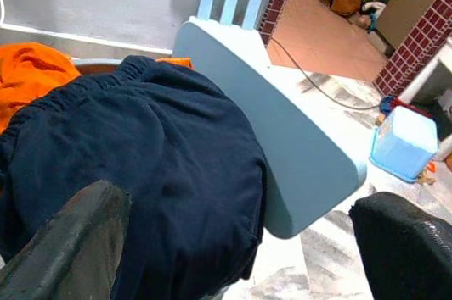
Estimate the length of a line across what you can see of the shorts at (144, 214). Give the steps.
True span: about 29.2 cm
Edge pixels: (51, 91), (206, 295)
Span in the image = sqrt((206 - 51)^2 + (295 - 91)^2) = 256 px
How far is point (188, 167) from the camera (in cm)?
38.7
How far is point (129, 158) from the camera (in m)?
0.340
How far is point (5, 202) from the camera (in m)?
0.274
